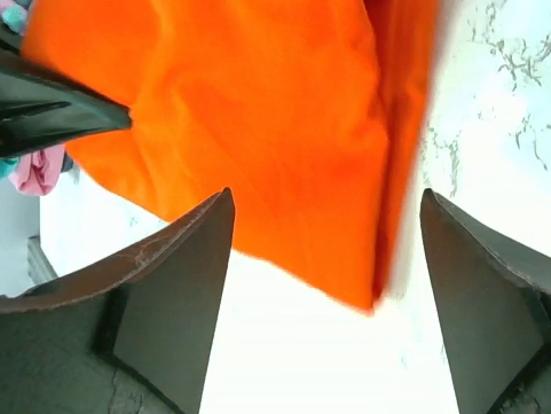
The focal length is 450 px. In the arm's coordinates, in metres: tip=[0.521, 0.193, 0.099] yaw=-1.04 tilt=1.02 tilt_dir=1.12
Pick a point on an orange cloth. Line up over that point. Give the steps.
Orange cloth: pixel (268, 65)
Going straight down, the gripper lands at: (447, 175)
Offset right in the picture ≈ -0.071 m
Offset up in the picture ≈ 0.053 m
Picture right, in the arm's axes = (cos(yaw), sin(yaw)) = (cos(-1.04), sin(-1.04)) = (0.506, -0.862)
Picture up, in the arm's axes = (-sin(yaw), cos(yaw)) = (0.862, 0.506)
Move = offset right × picture right + offset up × picture up = -0.071 × (0.506, -0.862) + 0.053 × (0.862, 0.506) = (0.010, 0.088) m
Goal = tip + move = (0.521, 0.193) + (0.010, 0.088) = (0.531, 0.281) m
Distance to move = √(0.010² + 0.088²) = 0.089 m
Already lined up (within 0.02 m)? 0.089 ≥ 0.02, so no
